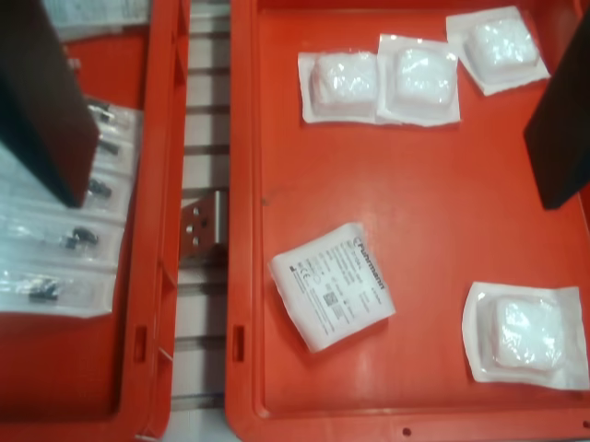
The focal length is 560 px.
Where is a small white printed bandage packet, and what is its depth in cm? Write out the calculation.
Position in the image: (330, 284)
Opposite edges: (311, 241), (353, 333)
Size in the image = √((353 - 311)² + (333 - 241)²) = 101 px
True size ≈ 6.9 cm
Distance = focal length · true size / size in the image = 560 · 6.9 / 101 = 38.3 cm
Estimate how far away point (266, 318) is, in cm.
40.5
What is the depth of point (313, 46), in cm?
50.4
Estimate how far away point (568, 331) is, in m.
0.399
